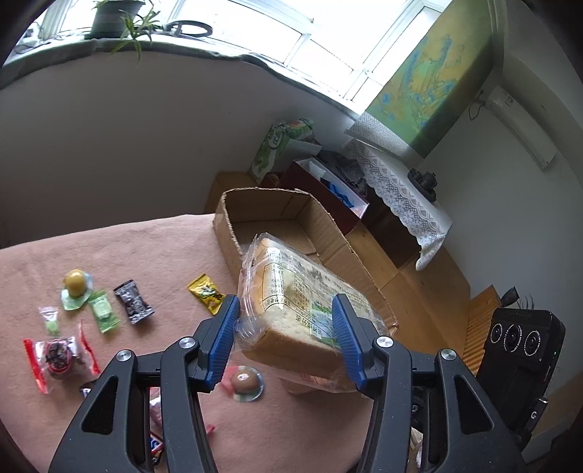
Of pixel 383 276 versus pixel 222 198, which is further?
pixel 383 276

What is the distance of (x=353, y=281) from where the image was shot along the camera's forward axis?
32.0 centimetres

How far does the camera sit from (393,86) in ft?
2.603

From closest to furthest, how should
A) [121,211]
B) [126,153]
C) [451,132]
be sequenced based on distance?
[126,153], [121,211], [451,132]

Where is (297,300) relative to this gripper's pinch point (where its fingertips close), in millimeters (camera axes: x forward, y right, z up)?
(-14, 5, 4)

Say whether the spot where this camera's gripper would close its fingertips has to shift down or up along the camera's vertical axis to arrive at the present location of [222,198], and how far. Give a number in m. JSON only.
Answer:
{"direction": "up", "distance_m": 0.089}

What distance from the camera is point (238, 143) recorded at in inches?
29.28

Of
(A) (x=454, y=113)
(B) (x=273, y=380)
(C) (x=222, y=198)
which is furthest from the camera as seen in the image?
(A) (x=454, y=113)

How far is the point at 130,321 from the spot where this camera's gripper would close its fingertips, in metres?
0.170

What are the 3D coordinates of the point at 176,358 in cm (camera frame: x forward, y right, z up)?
(6.6, -4.0, -4.2)

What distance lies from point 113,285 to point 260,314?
0.194 meters

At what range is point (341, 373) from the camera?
0.353 ft

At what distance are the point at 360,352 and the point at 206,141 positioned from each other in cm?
75.2

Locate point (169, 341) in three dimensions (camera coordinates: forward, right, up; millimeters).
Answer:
(187, -119, -99)

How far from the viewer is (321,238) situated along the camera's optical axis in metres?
0.363

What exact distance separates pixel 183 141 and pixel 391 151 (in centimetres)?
132.2

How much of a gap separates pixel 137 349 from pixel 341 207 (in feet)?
2.213

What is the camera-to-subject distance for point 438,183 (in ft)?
5.889

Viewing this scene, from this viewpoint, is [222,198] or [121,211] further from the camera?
[121,211]

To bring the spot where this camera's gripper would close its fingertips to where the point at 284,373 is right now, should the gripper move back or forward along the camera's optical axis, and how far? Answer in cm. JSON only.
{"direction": "back", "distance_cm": 2.3}

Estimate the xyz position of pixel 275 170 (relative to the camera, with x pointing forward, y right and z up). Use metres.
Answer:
(0.819, -0.046, 0.271)

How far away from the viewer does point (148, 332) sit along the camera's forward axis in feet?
0.589

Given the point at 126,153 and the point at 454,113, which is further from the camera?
the point at 454,113

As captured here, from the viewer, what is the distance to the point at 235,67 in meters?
0.482

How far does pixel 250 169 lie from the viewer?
88.6 cm

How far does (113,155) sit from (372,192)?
113.7 cm

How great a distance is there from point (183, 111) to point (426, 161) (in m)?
2.177
